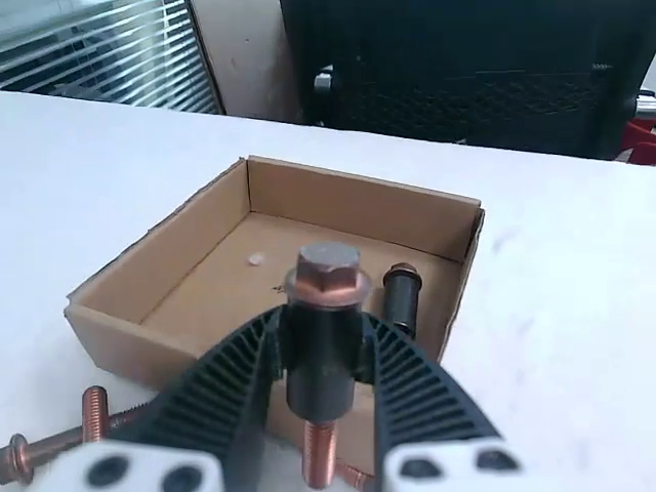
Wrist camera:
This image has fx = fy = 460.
1. what is distance of point 550,180 to the camera
34.6 cm
2. How far are the cardboard box at 359,203 and point 404,356 from each other?
18.7 cm
3. the depth at the cardboard box at 359,203?
28.6 cm
4. Out of point 499,224 and point 224,300, which one is the farther away?
point 499,224
